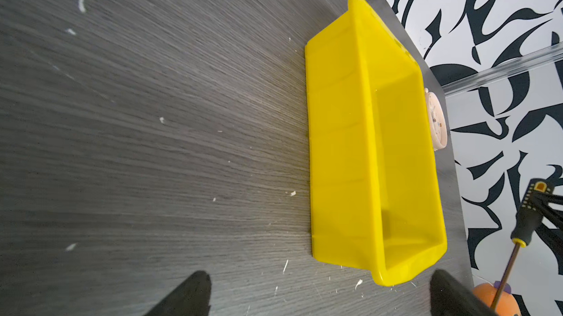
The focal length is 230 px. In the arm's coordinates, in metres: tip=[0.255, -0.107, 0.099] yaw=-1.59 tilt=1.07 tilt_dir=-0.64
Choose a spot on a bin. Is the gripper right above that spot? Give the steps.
Bin: pixel (378, 227)
Where the gripper would land: (214, 272)
Offset right in the picture ≈ 0.086 m
Offset up in the picture ≈ 0.026 m
Picture right, in the arm's axes = (cos(yaw), sin(yaw)) = (cos(-1.59), sin(-1.59)) = (-0.019, -1.000)
Picture up, in the arm's axes = (-sin(yaw), cos(yaw)) = (1.000, -0.019)
Move = offset right × picture right + offset up × picture up = 0.086 × (-0.019, -1.000) + 0.026 × (1.000, -0.019) = (0.024, -0.086) m
New position = tip + move = (0.255, -0.107) + (0.024, -0.086) = (0.279, -0.193) m
Length of the move = √(0.024² + (-0.086)²) = 0.089 m
Lined up (within 0.02 m)? 0.089 ≥ 0.02, so no
